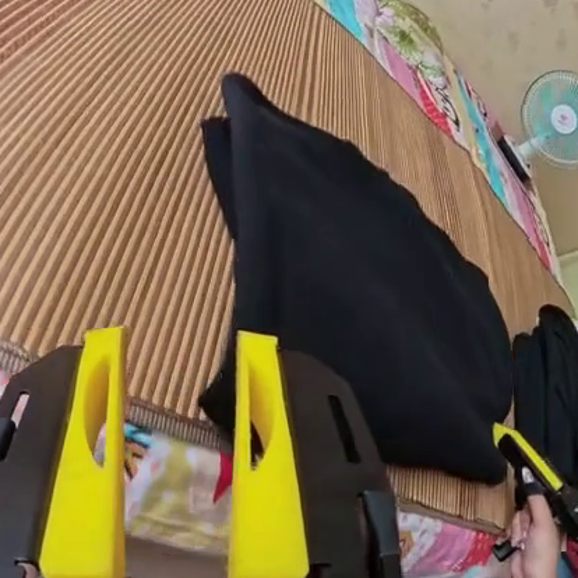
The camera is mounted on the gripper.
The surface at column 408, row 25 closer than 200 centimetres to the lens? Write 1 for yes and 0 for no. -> 1
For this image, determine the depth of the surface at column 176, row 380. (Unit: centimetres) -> 23.6 centimetres.
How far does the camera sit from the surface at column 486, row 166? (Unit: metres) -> 1.173 metres.
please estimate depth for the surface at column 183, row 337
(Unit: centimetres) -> 25.4 centimetres.
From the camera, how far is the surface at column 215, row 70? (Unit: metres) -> 0.411 metres.
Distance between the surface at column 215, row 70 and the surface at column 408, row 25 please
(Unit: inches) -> 41.7 inches.
